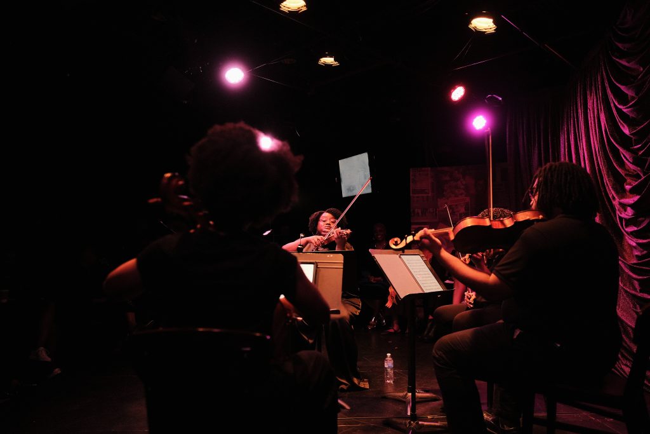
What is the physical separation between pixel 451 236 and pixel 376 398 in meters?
1.92

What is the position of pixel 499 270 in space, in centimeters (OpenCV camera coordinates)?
(76, 23, 208)

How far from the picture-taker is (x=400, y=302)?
277 inches

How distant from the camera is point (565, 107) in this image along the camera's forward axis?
527 centimetres

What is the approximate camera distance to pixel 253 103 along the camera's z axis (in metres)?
8.05

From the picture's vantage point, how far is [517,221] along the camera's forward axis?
247 cm

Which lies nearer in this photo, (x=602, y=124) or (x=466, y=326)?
(x=466, y=326)

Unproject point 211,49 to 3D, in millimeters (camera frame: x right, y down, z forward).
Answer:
(-1471, -2167, 6172)

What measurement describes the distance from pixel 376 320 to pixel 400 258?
4.50 m

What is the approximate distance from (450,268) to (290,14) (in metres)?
3.95

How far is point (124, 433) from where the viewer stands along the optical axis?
3.18m

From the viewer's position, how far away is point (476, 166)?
24.6ft

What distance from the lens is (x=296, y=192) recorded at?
1.82 meters

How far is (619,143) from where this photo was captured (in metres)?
4.05

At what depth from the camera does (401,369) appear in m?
4.84

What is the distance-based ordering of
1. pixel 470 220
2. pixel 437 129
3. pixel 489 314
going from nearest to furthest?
pixel 470 220 → pixel 489 314 → pixel 437 129

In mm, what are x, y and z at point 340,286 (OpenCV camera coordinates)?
(111, 493, 3389)

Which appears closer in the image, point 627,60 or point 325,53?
point 627,60

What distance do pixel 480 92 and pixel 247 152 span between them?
612 cm

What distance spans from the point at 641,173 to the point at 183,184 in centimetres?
357

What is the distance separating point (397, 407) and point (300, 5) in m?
3.98

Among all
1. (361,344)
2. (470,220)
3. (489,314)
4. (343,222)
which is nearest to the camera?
(470,220)

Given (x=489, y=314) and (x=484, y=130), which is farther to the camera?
(x=484, y=130)
